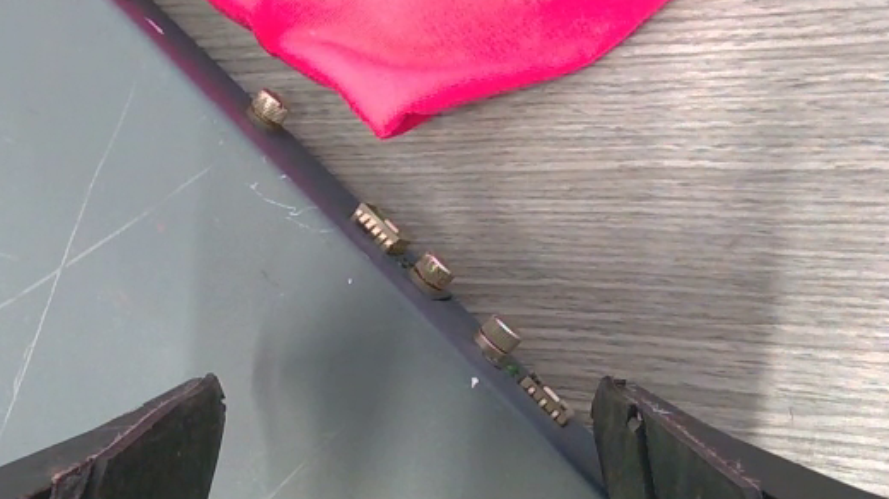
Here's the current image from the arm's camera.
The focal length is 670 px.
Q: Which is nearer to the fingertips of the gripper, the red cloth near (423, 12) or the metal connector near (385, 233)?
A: The metal connector.
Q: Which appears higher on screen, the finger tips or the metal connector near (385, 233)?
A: The metal connector near (385, 233).
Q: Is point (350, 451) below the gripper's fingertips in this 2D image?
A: Yes.
